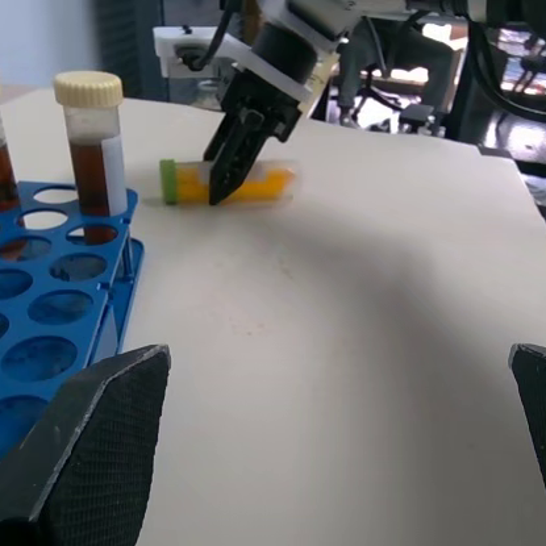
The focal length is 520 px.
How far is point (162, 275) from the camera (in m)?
0.34
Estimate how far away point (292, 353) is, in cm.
28.7
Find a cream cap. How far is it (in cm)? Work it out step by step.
Location: (79, 88)
Opposite edges: (54, 90), (121, 90)
Span in pixels = 121 − 54 = 67 px
Real span ≈ 3.4 cm
Distance = focal length × real span / span in pixels = 520 × 3.4 / 67 = 26.4 cm
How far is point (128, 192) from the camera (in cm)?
33.5
